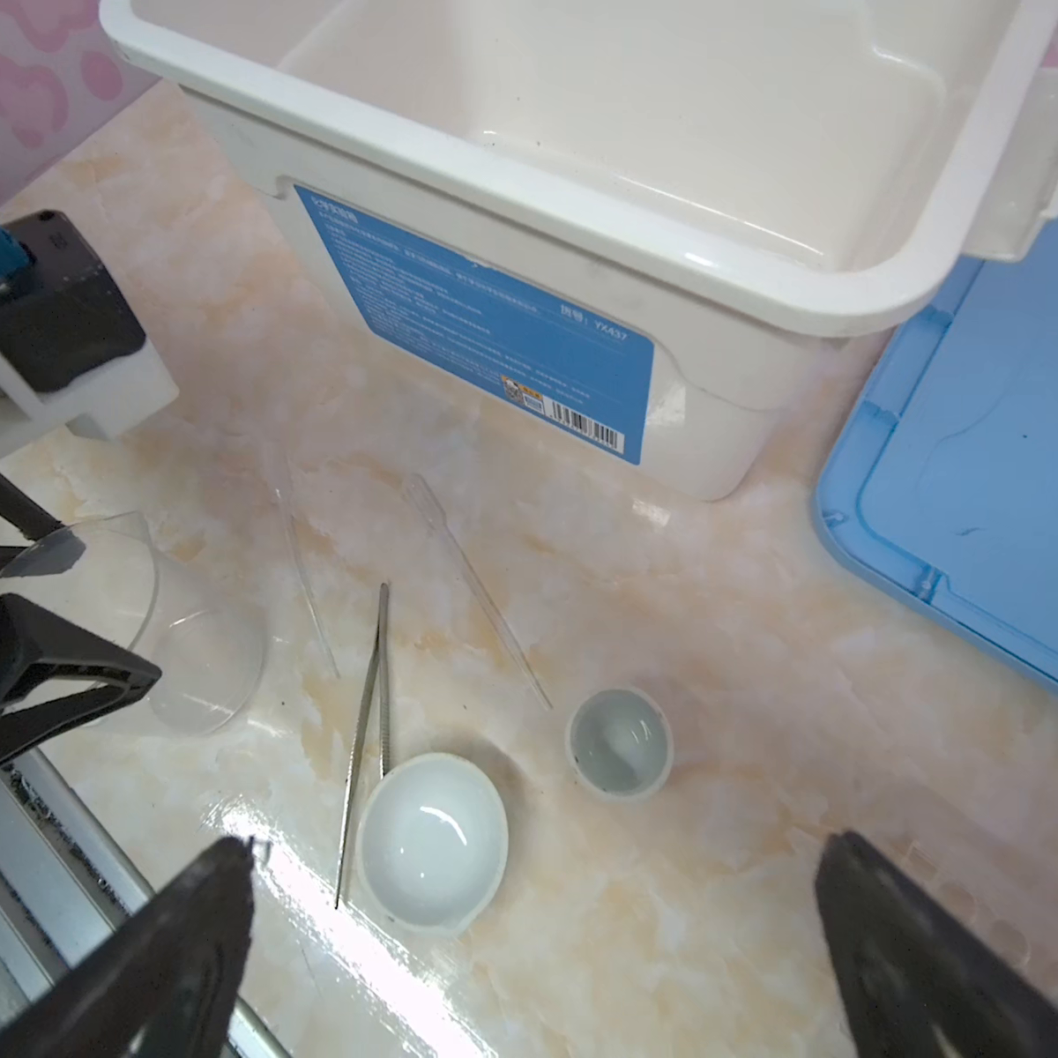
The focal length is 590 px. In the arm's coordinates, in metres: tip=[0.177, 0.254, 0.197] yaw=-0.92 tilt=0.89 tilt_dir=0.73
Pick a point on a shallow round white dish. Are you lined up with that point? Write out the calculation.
Shallow round white dish: pixel (435, 821)
Going straight down, the gripper lands at: (569, 830)
Error right in the image ≈ -0.059 m
Error up in the image ≈ 0.003 m
Image right, in the arm's axes = (cos(yaw), sin(yaw)) = (cos(-0.92), sin(-0.92)) = (0.606, -0.796)
Image up, in the arm's axes = (-sin(yaw), cos(yaw)) = (0.796, 0.606)
Move = error right × image right + error up × image up = -0.059 × (0.606, -0.796) + 0.003 × (0.796, 0.606) = (-0.033, 0.049) m
New position = tip + move = (0.177, 0.254) + (-0.033, 0.049) = (0.144, 0.303) m
Length of the move = √((-0.033)² + 0.049²) = 0.059 m
Lined up (within 0.02 m)? 0.059 ≥ 0.02, so no
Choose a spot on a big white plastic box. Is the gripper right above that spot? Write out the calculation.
Big white plastic box: pixel (741, 174)
Going straight down, the gripper lands at: (569, 830)
Error right in the image ≈ 0.116 m
Error up in the image ≈ 0.339 m
Image right, in the arm's axes = (cos(yaw), sin(yaw)) = (cos(-0.92), sin(-0.92)) = (0.606, -0.796)
Image up, in the arm's axes = (-sin(yaw), cos(yaw)) = (0.796, 0.606)
Move = error right × image right + error up × image up = 0.116 × (0.606, -0.796) + 0.339 × (0.796, 0.606) = (0.340, 0.113) m
New position = tip + move = (0.177, 0.254) + (0.340, 0.113) = (0.517, 0.367) m
Length of the move = √(0.340² + 0.113²) = 0.358 m
Lined up (within 0.02 m)? 0.358 ≥ 0.02, so no
